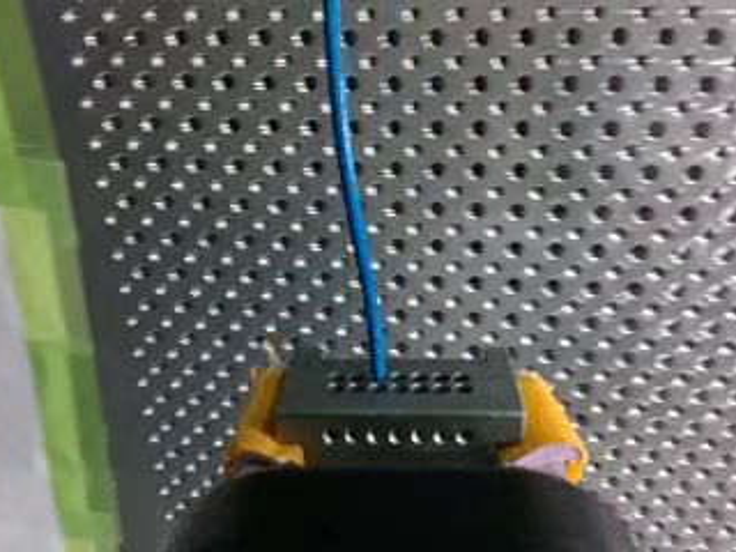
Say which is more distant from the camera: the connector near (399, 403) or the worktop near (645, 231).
I think the worktop.

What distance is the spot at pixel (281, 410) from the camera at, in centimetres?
Somewhere near 11.6 cm.

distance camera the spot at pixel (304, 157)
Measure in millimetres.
It's roughly 345 mm from the lens.

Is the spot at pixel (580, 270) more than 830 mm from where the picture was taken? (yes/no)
No

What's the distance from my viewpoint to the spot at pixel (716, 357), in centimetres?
Around 35.6 cm.

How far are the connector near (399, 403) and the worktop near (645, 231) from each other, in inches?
Close to 10.2 in.

